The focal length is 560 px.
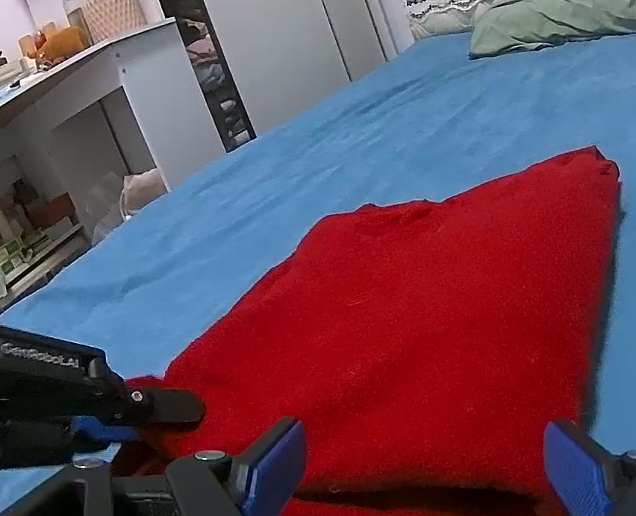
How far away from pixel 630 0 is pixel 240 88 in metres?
0.93

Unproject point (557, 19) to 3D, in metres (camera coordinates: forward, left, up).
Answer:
(0.957, -0.454, 0.488)

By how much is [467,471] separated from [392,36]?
5.981 feet

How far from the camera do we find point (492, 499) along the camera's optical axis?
143mm

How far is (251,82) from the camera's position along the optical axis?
139.0 centimetres

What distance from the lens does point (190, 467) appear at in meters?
0.09

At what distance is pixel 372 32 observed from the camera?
1.75 m

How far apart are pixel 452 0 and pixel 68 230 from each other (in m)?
1.21

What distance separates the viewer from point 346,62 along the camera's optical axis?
1.66 metres

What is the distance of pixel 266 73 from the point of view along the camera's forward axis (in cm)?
142.7

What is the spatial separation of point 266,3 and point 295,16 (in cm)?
11.7

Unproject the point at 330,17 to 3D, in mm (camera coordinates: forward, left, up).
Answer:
(1612, -15, 747)

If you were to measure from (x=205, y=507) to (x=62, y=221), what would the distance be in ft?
4.42

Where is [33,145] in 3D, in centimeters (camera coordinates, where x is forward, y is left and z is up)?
(123.0, 71.2, 28.5)

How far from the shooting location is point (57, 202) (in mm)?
1259

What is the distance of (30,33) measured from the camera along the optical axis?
1.32 metres

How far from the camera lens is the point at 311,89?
60.80 inches

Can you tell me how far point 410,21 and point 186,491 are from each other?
5.612 ft
